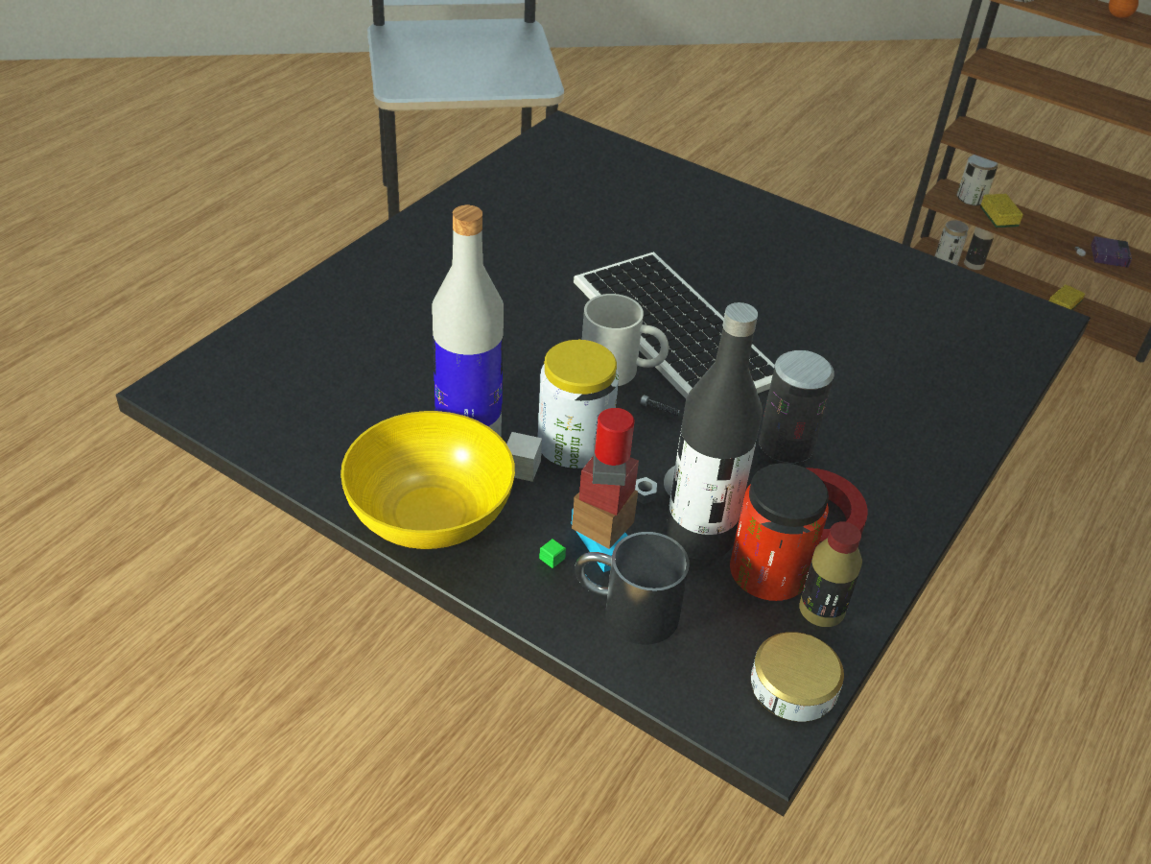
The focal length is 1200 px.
distance from camera to the mug seen at (645, 568):
1.23 metres
estimated depth of the spot at (823, 769):
2.04 metres
foreground pick, the spot at (368, 174) vs the spot at (457, 517):
The spot at (457, 517)
the spot at (149, 434)/the bottle seen at (468, 329) farther from lens:
The spot at (149, 434)
the block seen at (552, 553) camera depth:
1.25 metres
camera-nearest of the spot at (218, 285) and the spot at (739, 708):
The spot at (739, 708)
camera-to-spot at (113, 368) distance:
2.69 metres
